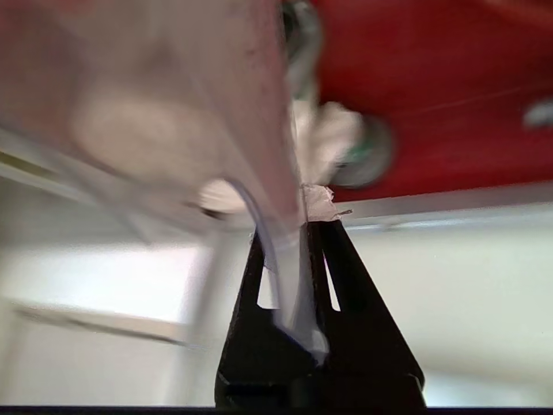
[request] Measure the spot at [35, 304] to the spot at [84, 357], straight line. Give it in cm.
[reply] 25.5
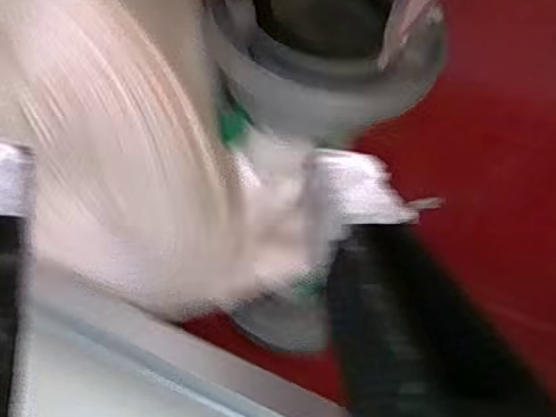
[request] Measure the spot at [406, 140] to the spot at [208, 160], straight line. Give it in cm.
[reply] 13.9
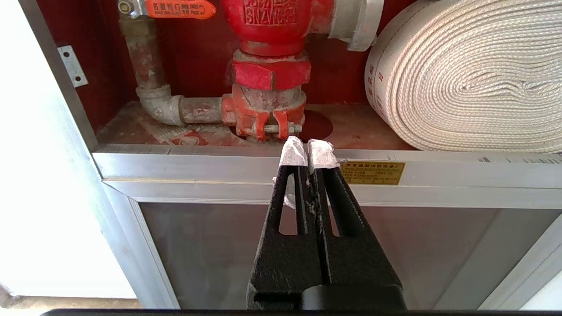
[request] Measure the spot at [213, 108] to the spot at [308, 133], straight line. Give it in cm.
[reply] 12.7
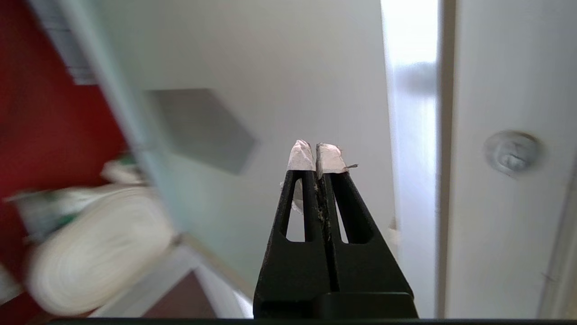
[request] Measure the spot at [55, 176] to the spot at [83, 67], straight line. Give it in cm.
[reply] 23.6
